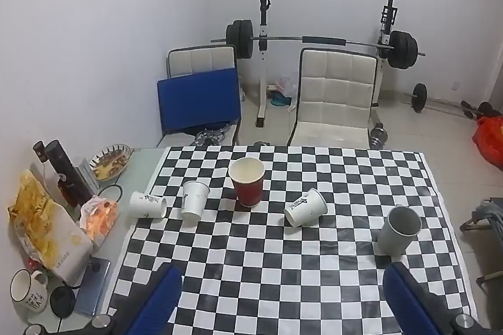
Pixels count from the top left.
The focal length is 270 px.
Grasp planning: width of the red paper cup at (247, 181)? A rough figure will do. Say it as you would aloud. Seven centimetres
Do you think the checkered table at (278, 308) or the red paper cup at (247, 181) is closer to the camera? The checkered table
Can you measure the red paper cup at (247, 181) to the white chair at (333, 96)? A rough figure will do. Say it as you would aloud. Ninety-four centimetres
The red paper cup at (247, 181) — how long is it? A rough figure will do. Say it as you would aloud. Twelve centimetres
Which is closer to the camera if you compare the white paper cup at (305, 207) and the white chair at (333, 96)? The white paper cup
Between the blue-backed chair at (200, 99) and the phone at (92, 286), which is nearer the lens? The phone
